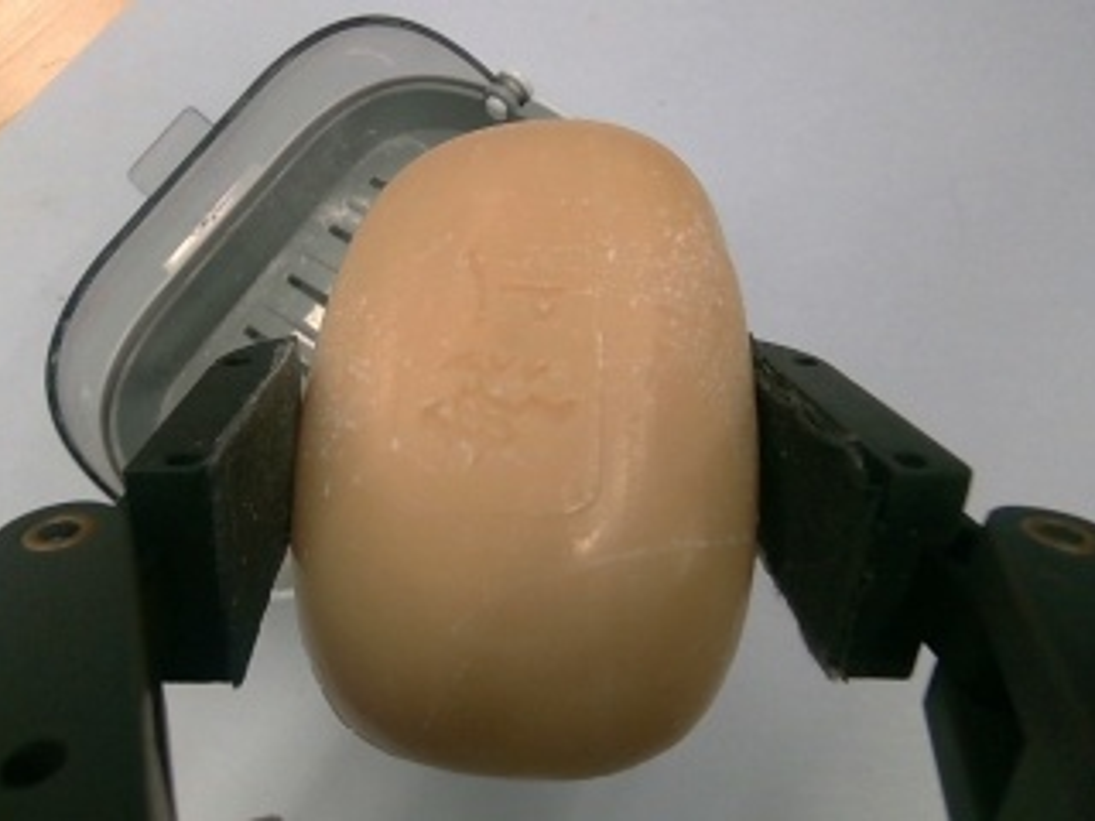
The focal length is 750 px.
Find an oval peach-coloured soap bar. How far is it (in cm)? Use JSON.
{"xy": [528, 490], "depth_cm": 8.0}
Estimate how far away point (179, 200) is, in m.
0.167
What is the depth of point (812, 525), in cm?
8.4
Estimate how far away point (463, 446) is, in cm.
8.3
